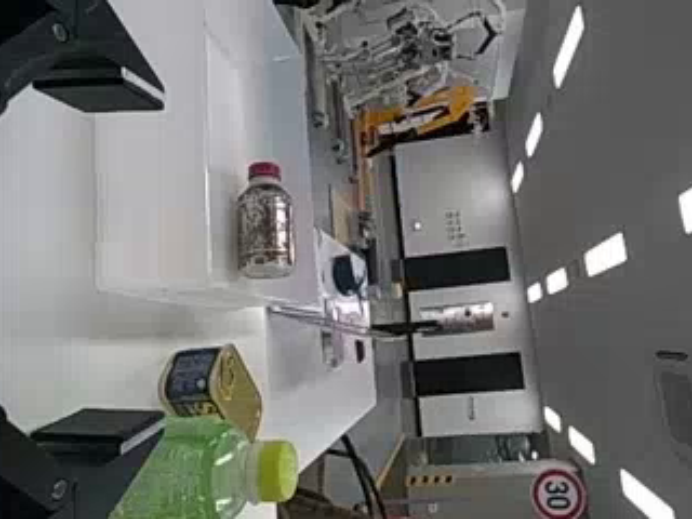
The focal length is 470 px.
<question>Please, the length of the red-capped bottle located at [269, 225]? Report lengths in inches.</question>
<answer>Roughly 5.3 inches at its longest.</answer>
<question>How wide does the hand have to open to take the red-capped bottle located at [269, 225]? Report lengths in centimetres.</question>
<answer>Just about 5.8 centimetres.</answer>
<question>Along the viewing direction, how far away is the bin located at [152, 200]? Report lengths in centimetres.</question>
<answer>It's about 32.4 centimetres away.</answer>
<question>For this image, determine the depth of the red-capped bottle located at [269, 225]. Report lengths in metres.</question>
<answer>Somewhere near 0.507 metres.</answer>
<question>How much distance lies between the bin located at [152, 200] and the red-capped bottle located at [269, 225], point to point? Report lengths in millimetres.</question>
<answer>Around 187 millimetres.</answer>
